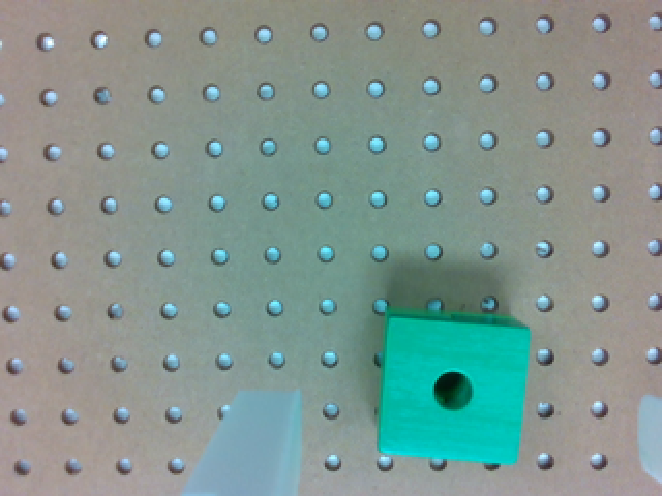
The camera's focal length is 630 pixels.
In this image, the depth of pixel <56, 356> is roughly 306 mm.
Taking depth into account, pixel <402, 193> and pixel <56, 356> are 182 mm apart.
The distance between the lens and pixel <38, 240> is 302 mm.
